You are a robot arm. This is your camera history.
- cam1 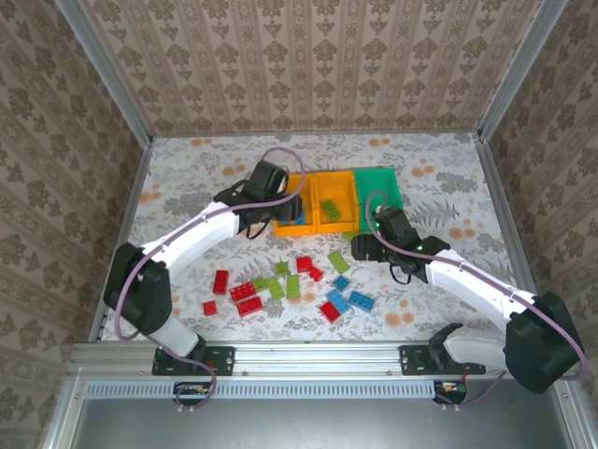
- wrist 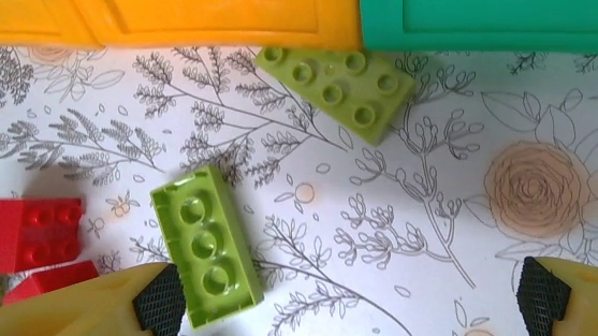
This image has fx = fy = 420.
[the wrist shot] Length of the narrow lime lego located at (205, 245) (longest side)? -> 2.5 inches
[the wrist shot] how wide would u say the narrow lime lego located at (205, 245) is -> 1.3 inches
